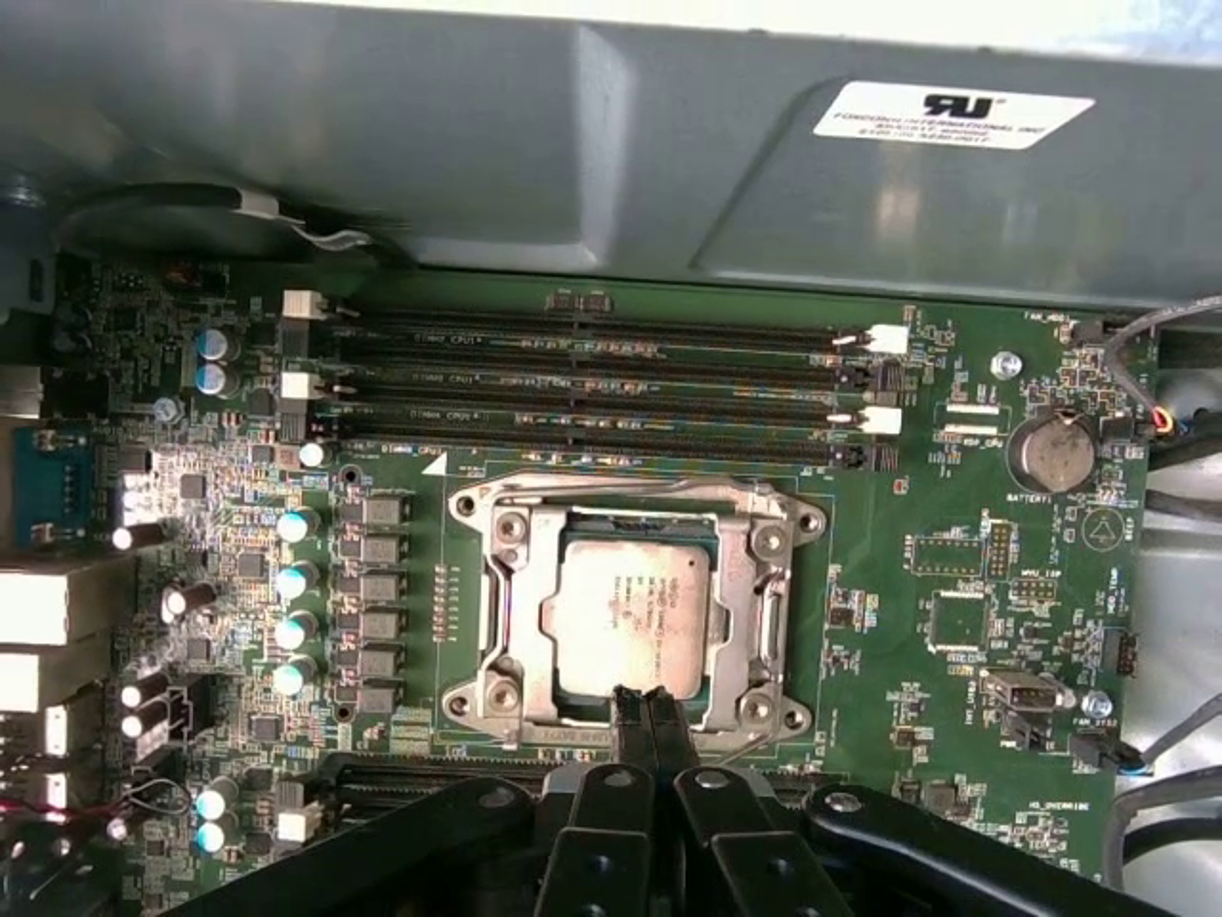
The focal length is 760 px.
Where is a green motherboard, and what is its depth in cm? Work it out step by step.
Pixel: (902, 478)
Edges: (142, 589), (1134, 549)
Size in pixels = √((1134 − 142)² + (589 − 549)²) = 993 px
Real size ≈ 28.2 cm
Depth = focal length × real size ÷ size in pixels = 760 × 28.2 ÷ 993 = 21.6 cm
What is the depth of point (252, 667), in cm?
21.2
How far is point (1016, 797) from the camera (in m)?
0.22
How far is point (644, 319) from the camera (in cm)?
20.5
